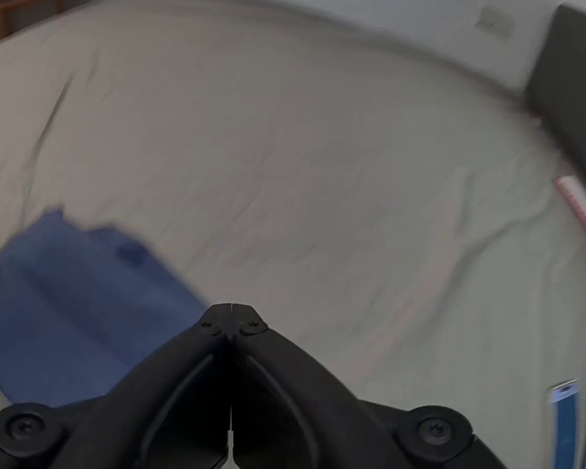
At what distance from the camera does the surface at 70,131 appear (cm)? 34.7 centimetres
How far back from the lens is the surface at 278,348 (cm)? 8.5 centimetres
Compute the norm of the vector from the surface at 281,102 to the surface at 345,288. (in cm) 35.7 centimetres
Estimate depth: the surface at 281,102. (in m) 0.500 metres
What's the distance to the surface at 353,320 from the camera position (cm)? 28.5 centimetres
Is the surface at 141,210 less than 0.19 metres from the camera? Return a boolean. False
